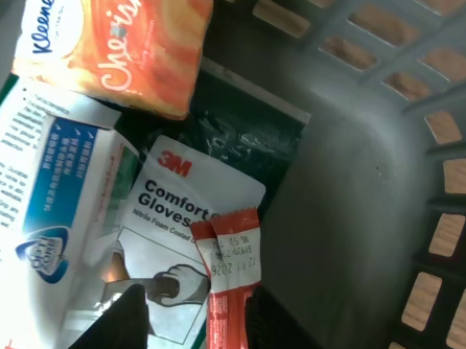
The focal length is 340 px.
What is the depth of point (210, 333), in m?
0.150
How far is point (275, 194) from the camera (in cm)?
17.5
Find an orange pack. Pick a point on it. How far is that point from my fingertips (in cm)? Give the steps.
Where the fingertips would meet: pixel (191, 303), depth ≈ 9.5 cm
Orange pack: pixel (110, 46), depth ≈ 13.8 cm
Forward = object depth - fingertip depth = 13.8 - 9.5 = 4.3 cm
Right of the fingertips ≈ -3.3 cm
Down from the fingertips ≈ -8.9 cm
Distance = √(forward² + right² + down²) = √(4.3² + (-3.3)² + (-8.9)²) = 10.4 cm
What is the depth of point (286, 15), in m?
0.153
